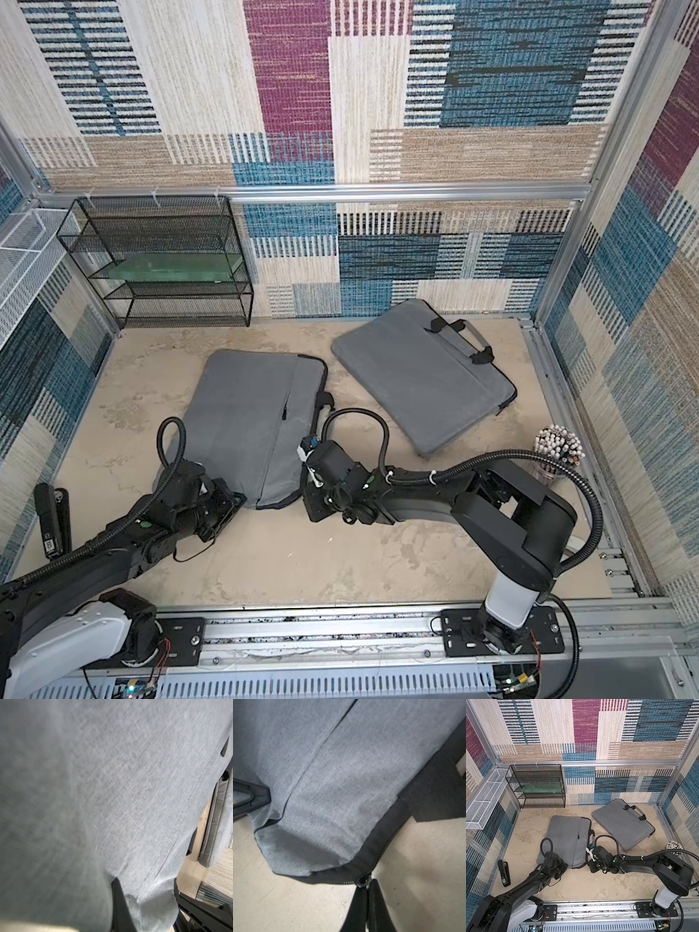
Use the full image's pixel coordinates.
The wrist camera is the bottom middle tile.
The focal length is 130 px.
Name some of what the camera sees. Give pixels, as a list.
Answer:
- black zipper band (385, 840)

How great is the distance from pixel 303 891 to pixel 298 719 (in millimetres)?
152

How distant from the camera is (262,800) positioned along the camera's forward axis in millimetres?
133

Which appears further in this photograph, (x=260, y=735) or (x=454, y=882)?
(x=260, y=735)

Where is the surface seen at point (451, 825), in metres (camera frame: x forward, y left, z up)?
(0.089, -0.077, -0.007)

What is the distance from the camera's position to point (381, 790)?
0.290 ft

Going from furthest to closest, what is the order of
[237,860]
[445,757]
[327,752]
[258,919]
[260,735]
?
[237,860] > [258,919] > [260,735] > [327,752] > [445,757]

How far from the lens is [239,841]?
0.203 m

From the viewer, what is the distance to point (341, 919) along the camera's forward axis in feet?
0.400

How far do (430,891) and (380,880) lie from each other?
1.52 inches

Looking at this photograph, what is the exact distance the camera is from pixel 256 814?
141mm

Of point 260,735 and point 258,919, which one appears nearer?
point 260,735

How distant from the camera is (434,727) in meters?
0.073

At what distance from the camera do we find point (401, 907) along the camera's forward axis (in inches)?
3.94

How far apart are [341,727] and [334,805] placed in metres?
0.054

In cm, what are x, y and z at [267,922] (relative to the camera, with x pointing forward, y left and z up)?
(16.2, 9.1, -11.3)

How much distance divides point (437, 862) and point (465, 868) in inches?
0.73

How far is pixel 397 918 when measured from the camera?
0.101 meters
